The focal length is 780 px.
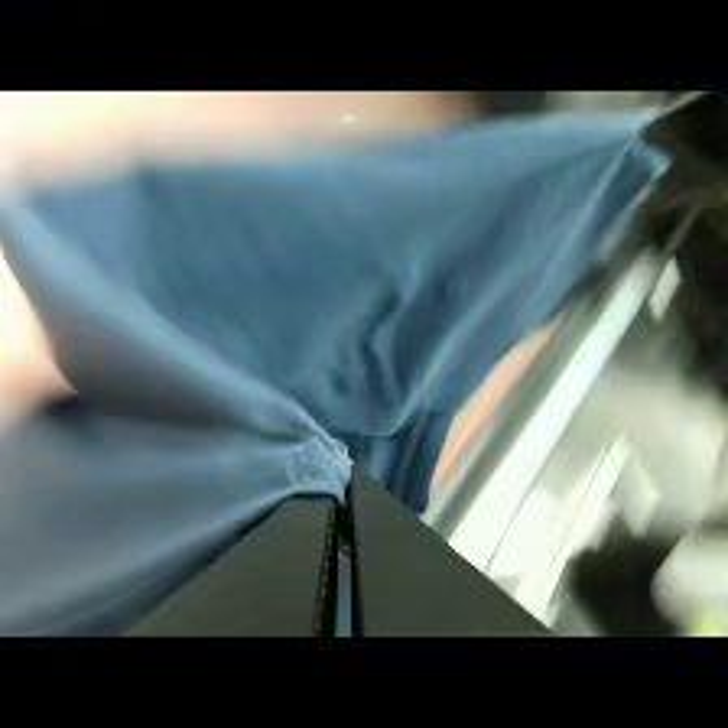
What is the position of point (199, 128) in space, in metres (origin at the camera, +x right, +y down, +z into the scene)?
(-0.102, -0.182, 0.573)

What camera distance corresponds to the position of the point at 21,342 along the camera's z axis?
42.1cm

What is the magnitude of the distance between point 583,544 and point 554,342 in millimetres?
233

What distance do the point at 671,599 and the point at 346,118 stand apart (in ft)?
1.743

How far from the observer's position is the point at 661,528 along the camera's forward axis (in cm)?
88.1

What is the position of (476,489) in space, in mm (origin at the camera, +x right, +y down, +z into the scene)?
(121, 100, 694)

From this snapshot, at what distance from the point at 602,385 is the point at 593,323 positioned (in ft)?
0.241

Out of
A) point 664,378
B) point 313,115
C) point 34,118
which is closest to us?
point 34,118

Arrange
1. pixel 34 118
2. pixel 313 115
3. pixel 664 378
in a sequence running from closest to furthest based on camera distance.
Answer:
pixel 34 118 → pixel 313 115 → pixel 664 378

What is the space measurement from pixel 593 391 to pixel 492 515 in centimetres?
26.3

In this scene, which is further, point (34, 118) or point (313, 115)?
point (313, 115)

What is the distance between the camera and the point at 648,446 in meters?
0.937

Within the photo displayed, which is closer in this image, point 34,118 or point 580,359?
point 34,118

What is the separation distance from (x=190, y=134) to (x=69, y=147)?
10.3cm

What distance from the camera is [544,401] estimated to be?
31.62 inches

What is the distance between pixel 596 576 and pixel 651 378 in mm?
369

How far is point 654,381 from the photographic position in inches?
39.50

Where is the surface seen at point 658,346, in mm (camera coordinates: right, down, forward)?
(423, -40, 1037)

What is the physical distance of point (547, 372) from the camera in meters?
0.834

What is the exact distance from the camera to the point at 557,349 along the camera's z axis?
2.822 feet

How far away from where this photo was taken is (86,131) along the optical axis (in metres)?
0.500

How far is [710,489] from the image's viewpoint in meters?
1.026

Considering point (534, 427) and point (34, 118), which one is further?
point (534, 427)
